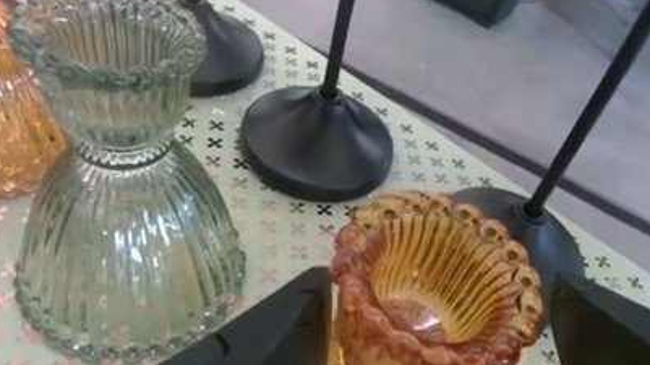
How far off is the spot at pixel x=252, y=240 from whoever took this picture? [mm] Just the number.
204

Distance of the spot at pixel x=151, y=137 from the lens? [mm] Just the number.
136

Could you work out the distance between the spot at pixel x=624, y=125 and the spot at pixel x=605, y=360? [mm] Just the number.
2529

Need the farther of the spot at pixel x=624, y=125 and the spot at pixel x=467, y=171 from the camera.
spot at pixel x=624, y=125

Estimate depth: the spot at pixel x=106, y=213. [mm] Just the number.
148

